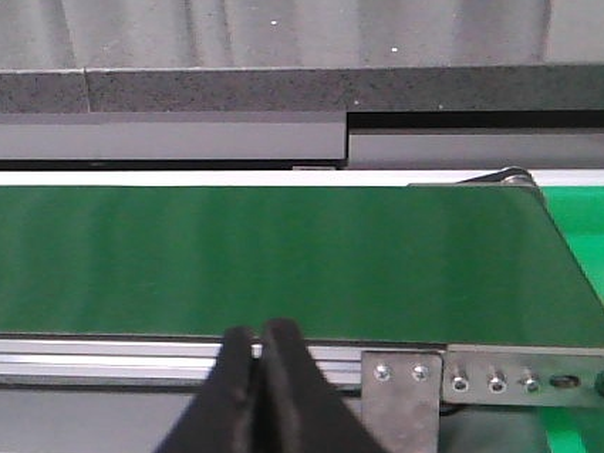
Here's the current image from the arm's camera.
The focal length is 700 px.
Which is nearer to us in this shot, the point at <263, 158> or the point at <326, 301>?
The point at <326, 301>.
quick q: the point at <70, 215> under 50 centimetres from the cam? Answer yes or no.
Yes.
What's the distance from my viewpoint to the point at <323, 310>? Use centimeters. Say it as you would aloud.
Thirty-two centimetres.
